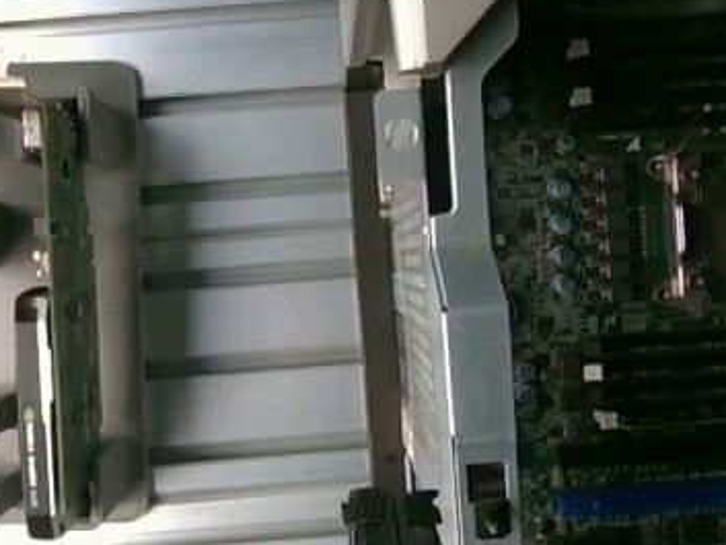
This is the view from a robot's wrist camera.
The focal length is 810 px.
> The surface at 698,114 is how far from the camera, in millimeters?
354
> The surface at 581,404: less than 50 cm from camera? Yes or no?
yes
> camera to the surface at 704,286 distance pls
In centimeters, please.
35.2
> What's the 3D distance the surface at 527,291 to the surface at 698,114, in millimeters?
107
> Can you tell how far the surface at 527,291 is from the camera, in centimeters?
35.4
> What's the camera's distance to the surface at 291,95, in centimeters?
36.7
